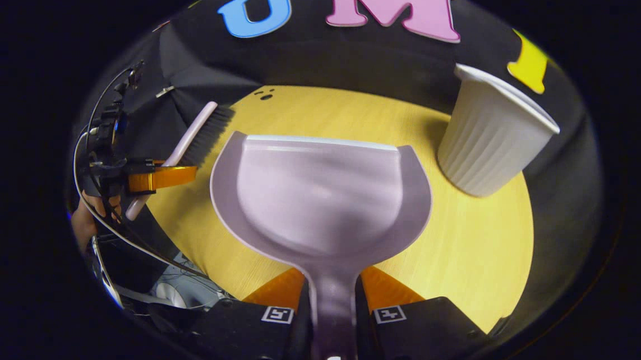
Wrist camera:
The Euclidean distance from the spot at pixel [269, 89] to the pale dustpan at [320, 197] measures 70cm.
The camera sees the pale dustpan at [320, 197] at a depth of 17cm.
Of the spot at pixel [374, 93] and the spot at pixel [329, 127], the shallower in depth is the spot at pixel [329, 127].
A string stretched from the spot at pixel [199, 252] to the spot at pixel [326, 253] would measure 32cm.
Relative to the camera, the spot at pixel [359, 225] sits at a depth of 15cm.
Measured from the camera, the spot at pixel [199, 252] is 29cm away.
